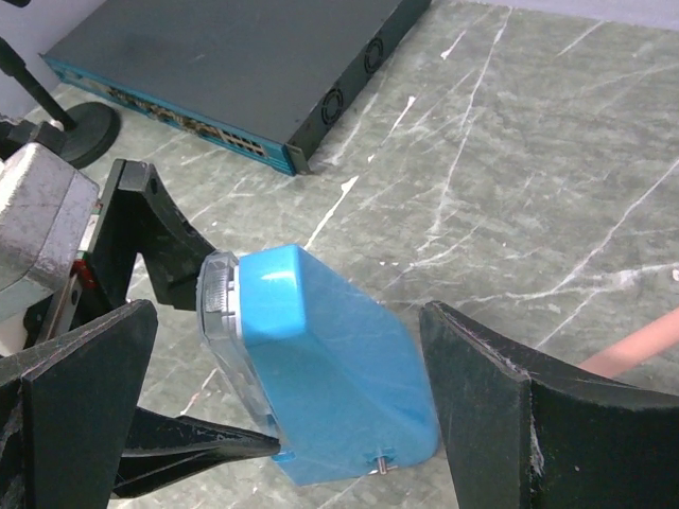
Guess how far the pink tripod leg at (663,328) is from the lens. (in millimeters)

It's about 227 mm away.

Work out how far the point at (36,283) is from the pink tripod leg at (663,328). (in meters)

approx 0.259 m

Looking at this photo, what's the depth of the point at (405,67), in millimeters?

Roughly 505 mm.

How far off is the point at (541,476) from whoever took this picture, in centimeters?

7.7 cm from the camera.

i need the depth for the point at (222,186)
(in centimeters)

Depth: 47.2 cm.

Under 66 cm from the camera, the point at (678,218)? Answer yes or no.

Yes

